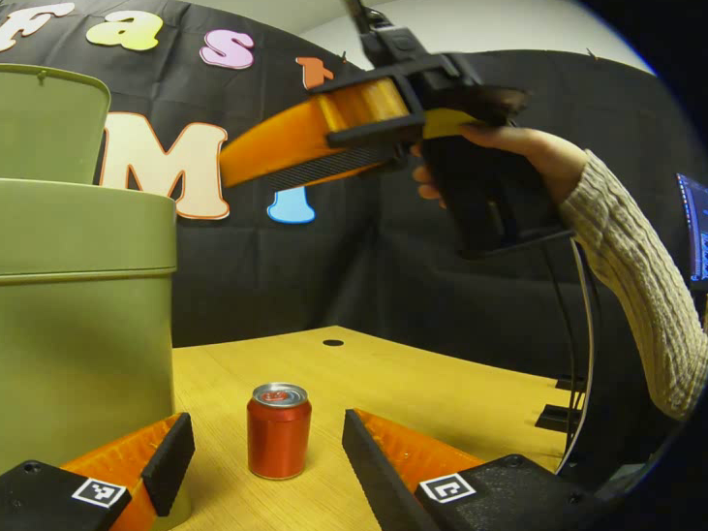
the spot at pixel (176,421) vs the spot at pixel (389,471) farther: the spot at pixel (176,421)
depth reading for the spot at pixel (183,144): 605 millimeters
the spot at pixel (97,387) vs the spot at pixel (524,293) nearer: the spot at pixel (97,387)
depth to the spot at pixel (309,381): 511 millimeters
